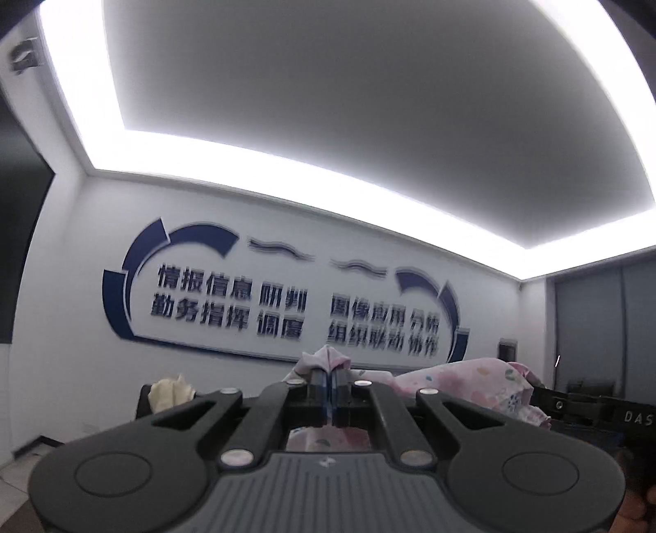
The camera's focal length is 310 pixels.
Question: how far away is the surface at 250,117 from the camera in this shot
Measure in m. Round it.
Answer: About 2.1 meters

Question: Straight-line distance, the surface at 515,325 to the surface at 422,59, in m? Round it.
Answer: About 3.7 meters

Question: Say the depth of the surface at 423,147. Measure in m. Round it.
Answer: About 2.4 meters

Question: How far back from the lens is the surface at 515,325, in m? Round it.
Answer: About 3.8 meters

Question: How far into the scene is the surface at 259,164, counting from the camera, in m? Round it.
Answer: About 2.7 meters

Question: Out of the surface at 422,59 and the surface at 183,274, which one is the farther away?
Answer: The surface at 183,274

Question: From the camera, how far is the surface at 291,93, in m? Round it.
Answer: About 1.9 meters

